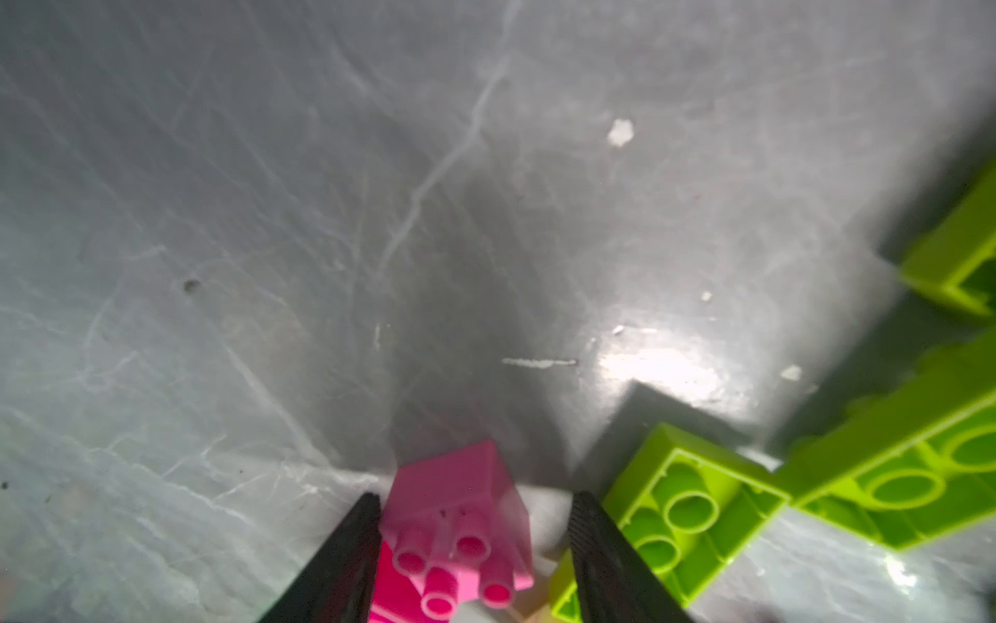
In the plane at right angles to the fingers, the tool must move to align with the small pink brick @ (452, 481) by 0.6 cm left and 1.2 cm up.
